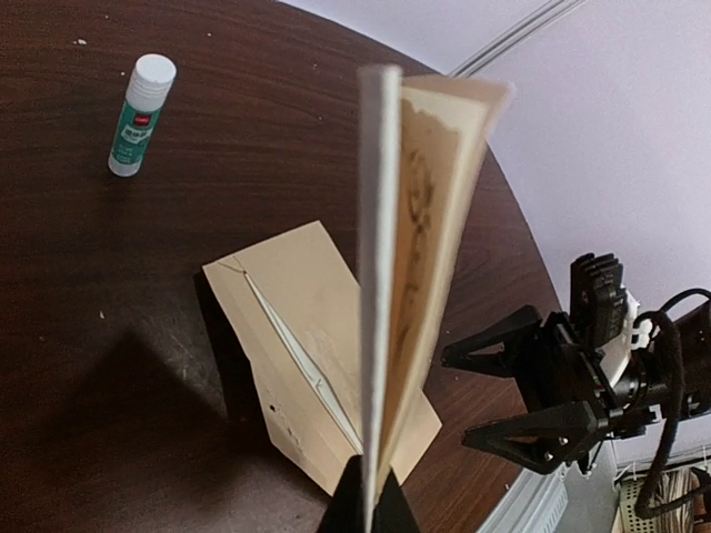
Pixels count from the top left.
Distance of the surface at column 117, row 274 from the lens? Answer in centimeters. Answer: ~19.0 cm
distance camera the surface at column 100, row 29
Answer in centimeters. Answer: ~22.4 cm
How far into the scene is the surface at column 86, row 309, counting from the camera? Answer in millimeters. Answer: ~171 mm
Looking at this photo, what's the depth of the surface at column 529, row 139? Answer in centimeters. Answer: ~73.1 cm
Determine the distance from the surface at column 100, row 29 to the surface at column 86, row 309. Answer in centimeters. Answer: ~25.6 cm
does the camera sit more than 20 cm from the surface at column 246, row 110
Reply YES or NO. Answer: YES
